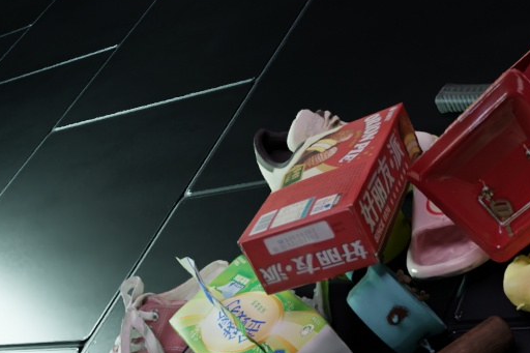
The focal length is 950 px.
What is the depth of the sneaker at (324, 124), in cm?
105.0
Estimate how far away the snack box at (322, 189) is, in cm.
88.6
